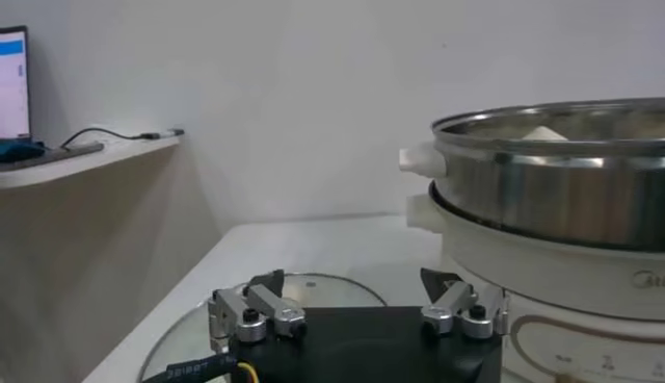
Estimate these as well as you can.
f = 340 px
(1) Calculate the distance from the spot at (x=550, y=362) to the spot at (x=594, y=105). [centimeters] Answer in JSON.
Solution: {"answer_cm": 32.0}
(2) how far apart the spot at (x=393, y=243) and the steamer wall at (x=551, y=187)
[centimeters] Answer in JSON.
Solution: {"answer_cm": 38.0}
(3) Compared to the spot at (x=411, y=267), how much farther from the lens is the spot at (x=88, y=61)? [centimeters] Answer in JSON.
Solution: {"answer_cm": 18.4}
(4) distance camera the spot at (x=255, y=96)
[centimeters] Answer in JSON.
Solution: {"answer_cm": 68.5}
